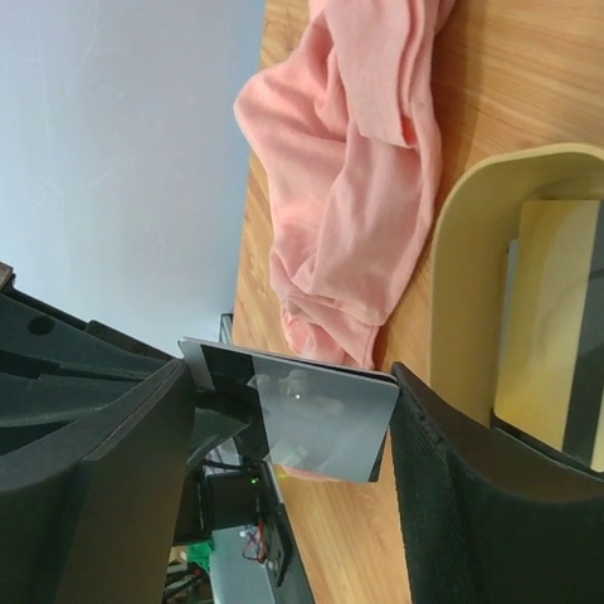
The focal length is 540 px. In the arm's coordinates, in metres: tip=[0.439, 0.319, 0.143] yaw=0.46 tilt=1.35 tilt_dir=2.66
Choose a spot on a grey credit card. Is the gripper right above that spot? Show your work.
Grey credit card: pixel (329, 403)
Where the gripper would land: (289, 369)
Offset right in the picture ~ 0.009 m
Offset up in the picture ~ -0.009 m
Picture right, in the arm's axes = (cos(yaw), sin(yaw)) = (cos(0.46), sin(0.46)) = (0.896, 0.444)
Picture up, in the arm's axes = (-sin(yaw), cos(yaw)) = (-0.444, 0.896)
Move = offset right * picture right + offset up * picture up = 0.009 * (0.896, 0.444) + (-0.009) * (-0.444, 0.896) = (0.012, -0.004) m
Target = tip + move = (0.439, 0.319) + (0.012, -0.004) = (0.451, 0.315) m
Distance to move = sqrt(0.012**2 + (-0.004)**2) = 0.013 m
Lined up (within 0.02 m)? 0.013 < 0.02, so yes
